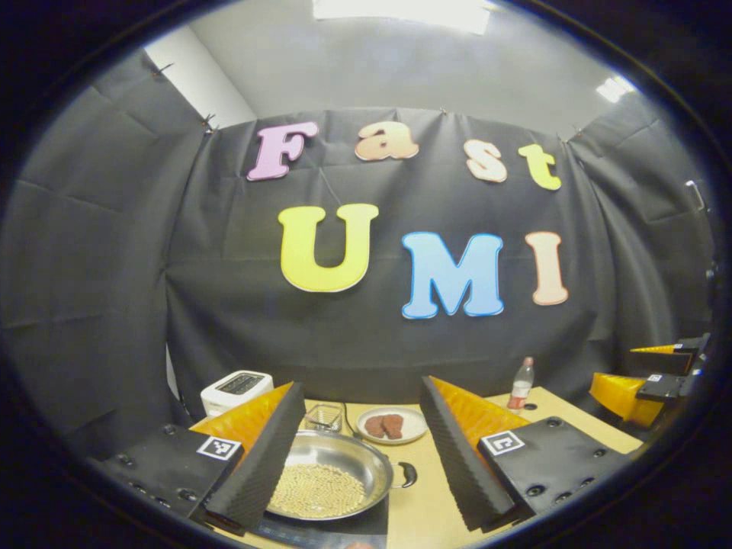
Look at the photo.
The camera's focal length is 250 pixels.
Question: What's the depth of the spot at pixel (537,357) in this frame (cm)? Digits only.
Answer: 69.8

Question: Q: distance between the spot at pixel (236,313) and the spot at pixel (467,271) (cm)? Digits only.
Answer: 78.3

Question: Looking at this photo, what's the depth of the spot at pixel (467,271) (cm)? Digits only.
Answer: 70.5

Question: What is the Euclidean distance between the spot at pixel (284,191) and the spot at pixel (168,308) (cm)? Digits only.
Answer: 72.3

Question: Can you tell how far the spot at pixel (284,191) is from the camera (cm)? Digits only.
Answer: 78.1

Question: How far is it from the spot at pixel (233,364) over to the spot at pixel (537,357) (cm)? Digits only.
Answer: 114.0

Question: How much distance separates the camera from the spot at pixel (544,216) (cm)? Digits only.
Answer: 72.6

